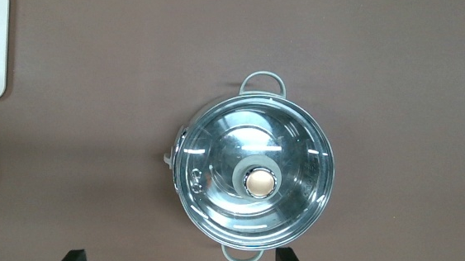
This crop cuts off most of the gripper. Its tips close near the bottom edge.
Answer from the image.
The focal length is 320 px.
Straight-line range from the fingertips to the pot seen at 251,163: 30.6 centimetres.
